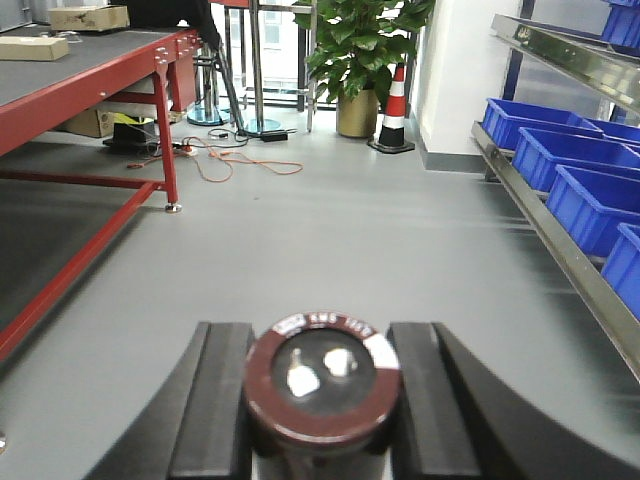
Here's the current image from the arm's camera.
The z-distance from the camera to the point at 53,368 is 150.1cm.
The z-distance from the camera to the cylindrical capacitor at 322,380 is 9.4cm.
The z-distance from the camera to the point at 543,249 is 219.2cm.
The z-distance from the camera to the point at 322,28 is 311.3cm.
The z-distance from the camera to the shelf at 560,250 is 157.4cm.
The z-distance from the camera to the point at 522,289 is 192.2cm.
